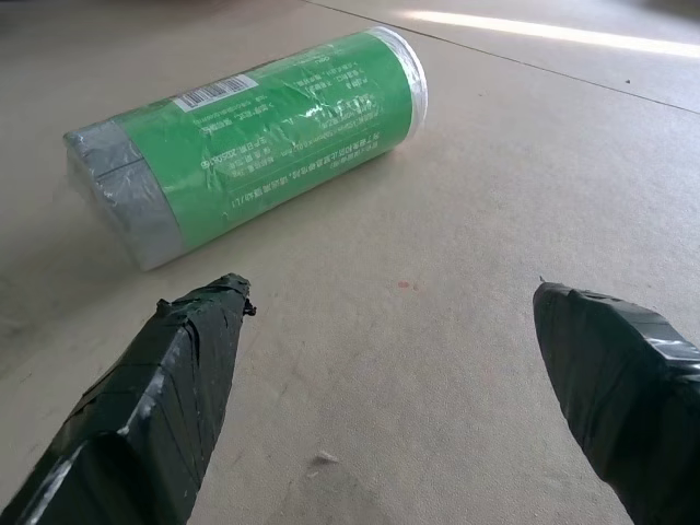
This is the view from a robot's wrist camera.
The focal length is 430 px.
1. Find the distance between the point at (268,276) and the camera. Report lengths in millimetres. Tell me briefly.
I'd say 171 mm.
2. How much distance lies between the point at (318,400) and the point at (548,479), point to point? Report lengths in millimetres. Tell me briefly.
That's roughly 70 mm.
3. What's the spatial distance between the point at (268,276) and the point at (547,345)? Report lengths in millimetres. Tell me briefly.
The distance is about 108 mm.
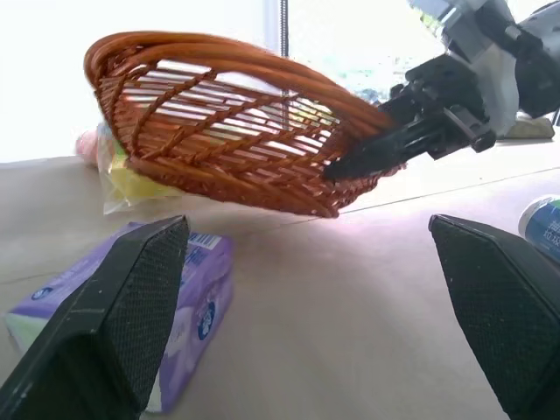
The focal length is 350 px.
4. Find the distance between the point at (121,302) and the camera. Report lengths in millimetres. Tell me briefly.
I'd say 61 mm.
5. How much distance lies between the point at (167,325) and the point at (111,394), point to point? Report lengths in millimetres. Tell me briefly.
That's roughly 22 mm.
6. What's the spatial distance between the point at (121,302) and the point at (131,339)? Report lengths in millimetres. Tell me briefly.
The distance is about 9 mm.
